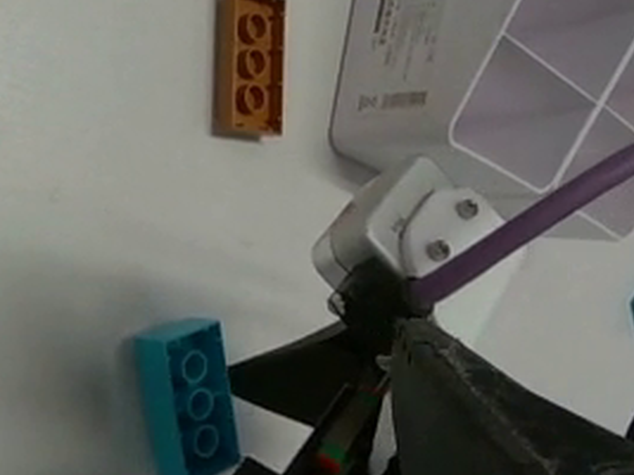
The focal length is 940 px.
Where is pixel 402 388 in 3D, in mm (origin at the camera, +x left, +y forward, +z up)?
(-12, 141, -22)

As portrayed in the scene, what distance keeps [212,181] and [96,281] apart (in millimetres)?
75

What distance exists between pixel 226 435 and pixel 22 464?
0.090 metres

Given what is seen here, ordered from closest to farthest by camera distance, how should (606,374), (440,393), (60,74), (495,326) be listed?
(440,393), (60,74), (495,326), (606,374)

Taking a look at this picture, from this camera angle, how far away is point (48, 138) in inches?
13.77

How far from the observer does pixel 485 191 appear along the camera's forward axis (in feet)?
1.615

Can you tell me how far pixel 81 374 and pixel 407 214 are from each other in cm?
17.4

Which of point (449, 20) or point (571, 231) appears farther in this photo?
point (571, 231)

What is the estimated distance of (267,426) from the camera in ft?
1.445

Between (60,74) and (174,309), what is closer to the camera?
(60,74)

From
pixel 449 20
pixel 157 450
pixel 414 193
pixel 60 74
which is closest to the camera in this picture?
pixel 414 193

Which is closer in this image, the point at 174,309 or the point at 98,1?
the point at 98,1

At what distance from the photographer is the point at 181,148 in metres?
0.399

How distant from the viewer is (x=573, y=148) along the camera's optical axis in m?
0.486

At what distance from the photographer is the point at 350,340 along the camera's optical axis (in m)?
0.349

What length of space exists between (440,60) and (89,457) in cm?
23.3

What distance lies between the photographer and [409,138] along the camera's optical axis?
17.27 inches

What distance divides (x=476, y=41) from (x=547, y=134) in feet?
0.305

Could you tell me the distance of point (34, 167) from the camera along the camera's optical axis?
0.345 metres

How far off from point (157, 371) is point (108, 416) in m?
0.028

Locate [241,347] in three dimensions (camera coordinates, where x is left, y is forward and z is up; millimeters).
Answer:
(36, 427, -51)

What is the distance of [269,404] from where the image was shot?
39.0cm

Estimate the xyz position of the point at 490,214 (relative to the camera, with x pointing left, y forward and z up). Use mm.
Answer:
(-47, 263, 6)
